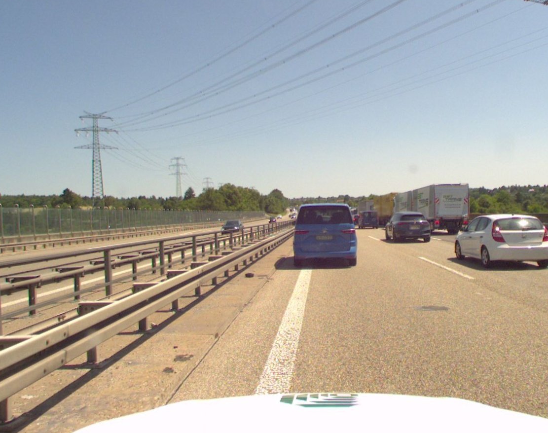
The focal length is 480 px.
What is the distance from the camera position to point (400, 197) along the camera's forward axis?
1841 inches

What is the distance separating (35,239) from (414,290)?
39.1 meters

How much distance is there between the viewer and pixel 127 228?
198 feet

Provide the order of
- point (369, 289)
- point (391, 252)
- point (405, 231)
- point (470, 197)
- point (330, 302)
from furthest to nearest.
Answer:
point (470, 197) → point (405, 231) → point (391, 252) → point (369, 289) → point (330, 302)

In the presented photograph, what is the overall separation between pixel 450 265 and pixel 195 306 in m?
8.64

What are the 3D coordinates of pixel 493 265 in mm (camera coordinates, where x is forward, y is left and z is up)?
(12447, -5975, -1309)

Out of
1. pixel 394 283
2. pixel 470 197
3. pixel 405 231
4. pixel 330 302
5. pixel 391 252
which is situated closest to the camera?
pixel 330 302

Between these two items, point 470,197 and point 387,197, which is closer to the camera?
point 470,197

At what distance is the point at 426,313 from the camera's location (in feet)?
23.2

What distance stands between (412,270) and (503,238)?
8.50ft

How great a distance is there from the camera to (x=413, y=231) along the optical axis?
24956mm

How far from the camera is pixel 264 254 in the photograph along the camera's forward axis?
58.9 feet

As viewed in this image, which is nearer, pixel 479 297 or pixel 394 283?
pixel 479 297

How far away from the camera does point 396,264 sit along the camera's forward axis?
14273mm

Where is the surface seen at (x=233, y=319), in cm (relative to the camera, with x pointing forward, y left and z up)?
(695, 54, -145)

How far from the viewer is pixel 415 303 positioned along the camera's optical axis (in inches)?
310

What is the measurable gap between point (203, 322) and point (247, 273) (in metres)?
4.81

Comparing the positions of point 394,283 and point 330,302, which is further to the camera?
point 394,283

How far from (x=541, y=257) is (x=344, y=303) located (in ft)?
22.9

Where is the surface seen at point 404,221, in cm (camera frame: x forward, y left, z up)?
(2507, -712, -25)

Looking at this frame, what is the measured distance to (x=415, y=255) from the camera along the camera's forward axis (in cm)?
1753

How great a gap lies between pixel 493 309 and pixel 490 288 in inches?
85.4

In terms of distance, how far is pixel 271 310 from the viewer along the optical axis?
7.62 metres
